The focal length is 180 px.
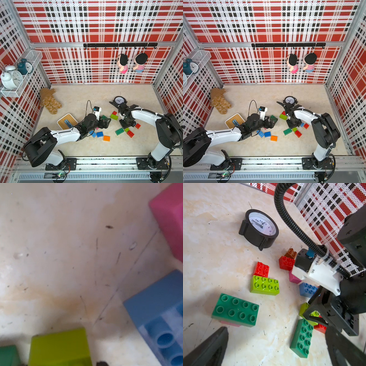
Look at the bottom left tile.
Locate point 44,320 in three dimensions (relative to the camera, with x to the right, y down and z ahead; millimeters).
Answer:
(-27, 24, 101)

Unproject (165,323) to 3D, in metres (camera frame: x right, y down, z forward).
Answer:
(0.032, 0.020, 0.089)

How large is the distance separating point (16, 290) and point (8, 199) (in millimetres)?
41

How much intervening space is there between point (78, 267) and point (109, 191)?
34 millimetres

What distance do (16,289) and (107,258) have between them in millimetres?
48

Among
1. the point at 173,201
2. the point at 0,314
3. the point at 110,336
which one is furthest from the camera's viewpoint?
the point at 110,336

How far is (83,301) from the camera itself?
0.330ft

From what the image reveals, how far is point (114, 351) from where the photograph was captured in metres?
0.121

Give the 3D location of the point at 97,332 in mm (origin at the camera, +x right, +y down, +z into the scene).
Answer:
(2, 32, 111)

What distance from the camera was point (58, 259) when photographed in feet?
0.288

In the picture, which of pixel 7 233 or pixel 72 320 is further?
pixel 72 320

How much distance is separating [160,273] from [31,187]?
0.242 ft

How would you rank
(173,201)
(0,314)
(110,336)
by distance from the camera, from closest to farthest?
(173,201) → (0,314) → (110,336)

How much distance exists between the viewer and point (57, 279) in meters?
0.092

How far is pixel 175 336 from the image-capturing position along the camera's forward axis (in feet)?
0.310

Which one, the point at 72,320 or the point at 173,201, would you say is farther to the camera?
the point at 72,320

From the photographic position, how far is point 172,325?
0.091 m

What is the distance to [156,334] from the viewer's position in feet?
0.284

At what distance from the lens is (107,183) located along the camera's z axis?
7.9 cm

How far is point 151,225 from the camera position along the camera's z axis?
0.297 feet

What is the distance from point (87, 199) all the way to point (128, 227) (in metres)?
0.022
